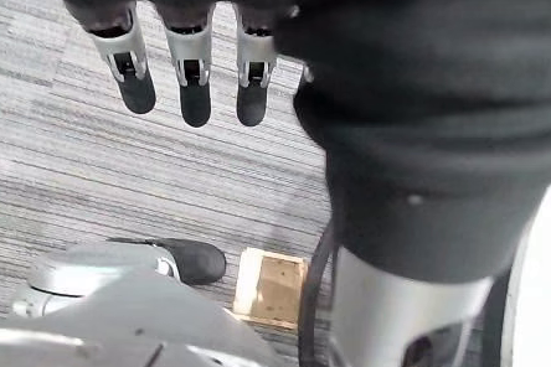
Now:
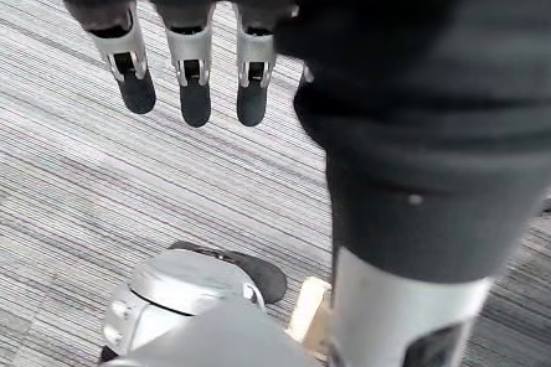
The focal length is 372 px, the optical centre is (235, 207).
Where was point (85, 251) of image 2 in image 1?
[11, 267]
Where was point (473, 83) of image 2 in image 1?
on the gripper
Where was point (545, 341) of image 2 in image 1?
hidden
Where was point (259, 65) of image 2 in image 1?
on the gripper
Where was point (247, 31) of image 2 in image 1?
on the gripper
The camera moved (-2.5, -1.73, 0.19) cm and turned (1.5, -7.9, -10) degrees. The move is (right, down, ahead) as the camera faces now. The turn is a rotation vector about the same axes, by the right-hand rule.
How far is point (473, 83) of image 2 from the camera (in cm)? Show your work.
Same point in image 1: it moves with the camera, so can't triangulate
Estimated depth ≈ 4.4 cm
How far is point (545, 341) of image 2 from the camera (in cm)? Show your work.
Same point in image 1: hidden, so can't triangulate
Estimated depth ≈ 56.7 cm
